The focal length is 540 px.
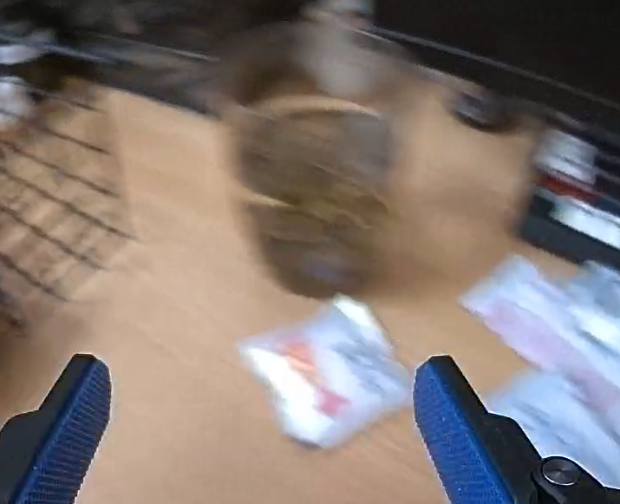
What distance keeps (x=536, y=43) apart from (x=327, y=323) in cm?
17.2

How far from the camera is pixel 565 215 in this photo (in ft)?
0.965

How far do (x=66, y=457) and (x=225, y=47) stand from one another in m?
0.330

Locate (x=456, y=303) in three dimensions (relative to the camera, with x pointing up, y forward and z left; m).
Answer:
(-0.028, 0.283, -0.080)

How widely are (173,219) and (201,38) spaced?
134 mm

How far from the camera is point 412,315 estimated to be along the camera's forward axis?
0.917 ft

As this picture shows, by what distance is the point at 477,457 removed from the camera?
0.083 m

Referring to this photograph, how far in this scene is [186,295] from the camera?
291 mm

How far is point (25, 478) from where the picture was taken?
2.75 inches

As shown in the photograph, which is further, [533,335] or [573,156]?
[573,156]

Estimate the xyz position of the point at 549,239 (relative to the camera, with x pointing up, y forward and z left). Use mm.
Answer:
(6, 298, -144)

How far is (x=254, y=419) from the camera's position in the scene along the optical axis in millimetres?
241

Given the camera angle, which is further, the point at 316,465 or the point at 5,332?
the point at 5,332

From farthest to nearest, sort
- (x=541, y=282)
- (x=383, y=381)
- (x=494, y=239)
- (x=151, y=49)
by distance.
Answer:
(x=151, y=49) > (x=494, y=239) > (x=541, y=282) > (x=383, y=381)

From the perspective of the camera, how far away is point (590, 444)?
0.195 meters

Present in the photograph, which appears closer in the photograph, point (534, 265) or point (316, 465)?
point (316, 465)

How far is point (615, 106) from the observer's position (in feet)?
0.716

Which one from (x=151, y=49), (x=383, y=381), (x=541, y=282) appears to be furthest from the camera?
(x=151, y=49)

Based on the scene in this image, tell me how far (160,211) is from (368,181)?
6.49 inches

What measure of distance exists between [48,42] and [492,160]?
38.3 cm

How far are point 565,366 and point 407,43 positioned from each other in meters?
0.184

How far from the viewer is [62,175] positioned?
364 millimetres

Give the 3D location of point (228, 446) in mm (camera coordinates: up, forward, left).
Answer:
(-89, 232, 36)
